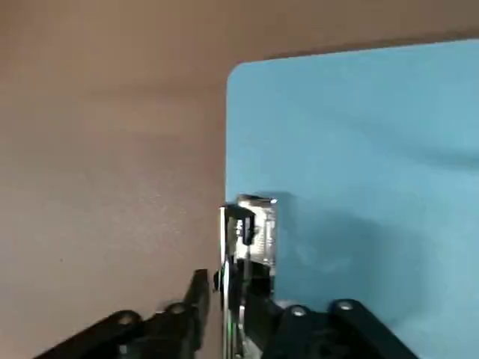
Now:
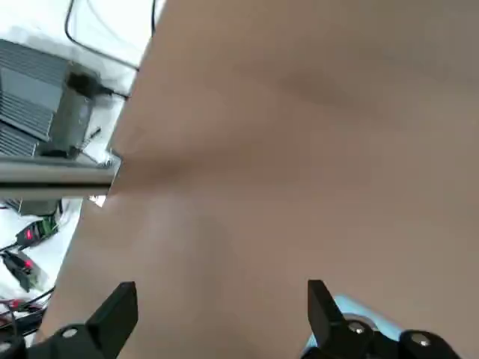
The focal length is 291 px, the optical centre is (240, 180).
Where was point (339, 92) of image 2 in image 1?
out of view
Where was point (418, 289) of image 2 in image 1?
out of view
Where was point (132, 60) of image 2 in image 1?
out of view
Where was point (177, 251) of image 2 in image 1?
[16, 149]
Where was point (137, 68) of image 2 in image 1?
out of view
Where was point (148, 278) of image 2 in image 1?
[9, 209]
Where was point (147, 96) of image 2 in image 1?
out of view
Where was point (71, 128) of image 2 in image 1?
out of view
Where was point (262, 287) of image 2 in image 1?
[114, 123]
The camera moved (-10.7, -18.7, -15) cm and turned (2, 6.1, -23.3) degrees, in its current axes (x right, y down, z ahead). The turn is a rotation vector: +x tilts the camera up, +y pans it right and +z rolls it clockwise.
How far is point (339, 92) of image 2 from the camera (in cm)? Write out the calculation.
Match in image 1: out of view, so can't triangulate
Depth by eye ≈ 30.7 cm
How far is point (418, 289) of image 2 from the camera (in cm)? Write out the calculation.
Match in image 1: out of view, so can't triangulate
Depth by eye ≈ 27.3 cm
